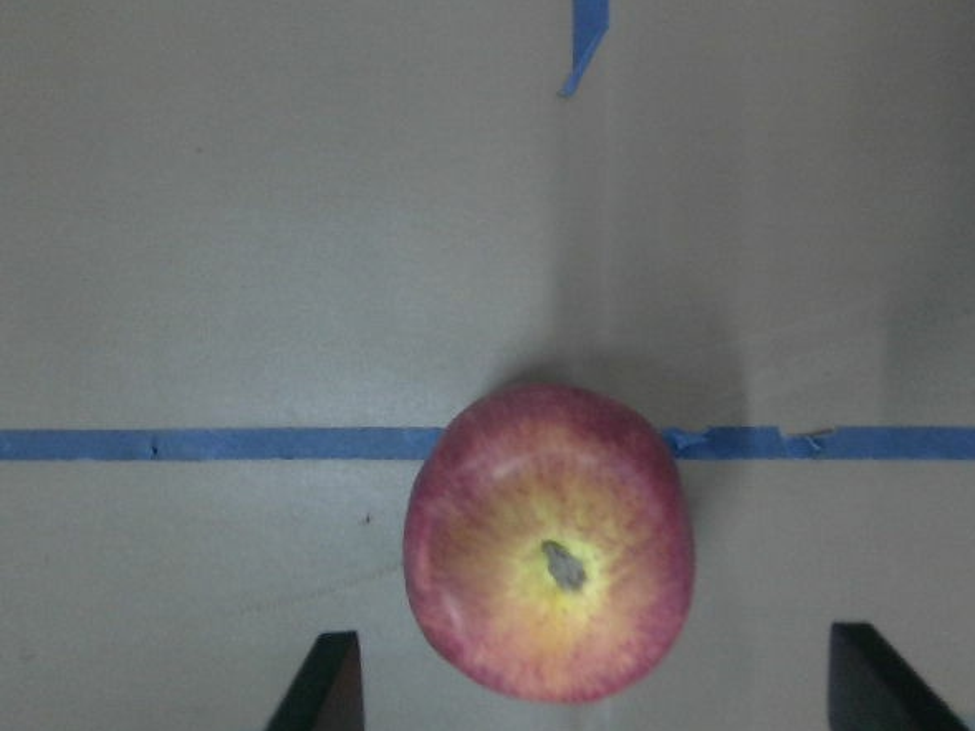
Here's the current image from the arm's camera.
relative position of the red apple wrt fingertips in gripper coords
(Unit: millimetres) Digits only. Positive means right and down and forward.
(-8, -14, 12)

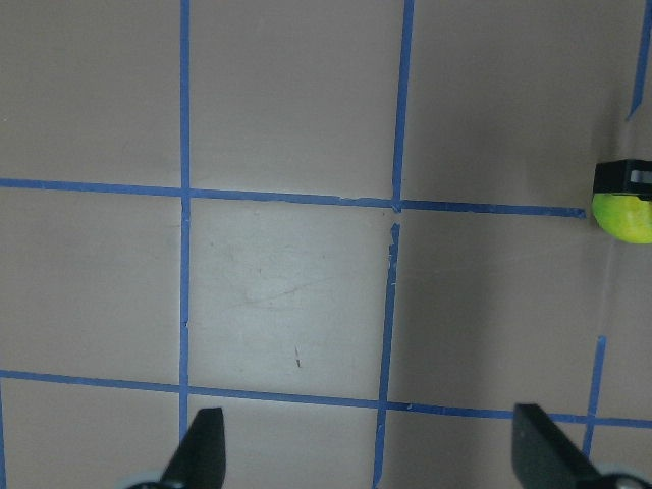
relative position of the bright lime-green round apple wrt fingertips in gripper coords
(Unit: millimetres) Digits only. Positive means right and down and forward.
(273, -52, 310)

